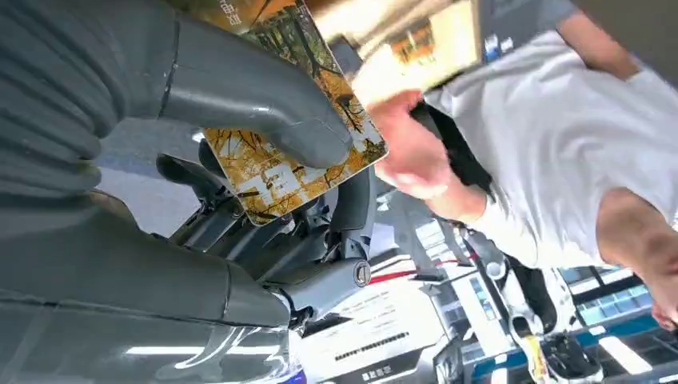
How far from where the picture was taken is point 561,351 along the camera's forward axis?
167.2 centimetres

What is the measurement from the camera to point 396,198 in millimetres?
3473

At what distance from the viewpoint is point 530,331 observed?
150.2 cm

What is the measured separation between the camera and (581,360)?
5.311 feet

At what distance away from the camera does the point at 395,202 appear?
347.7cm
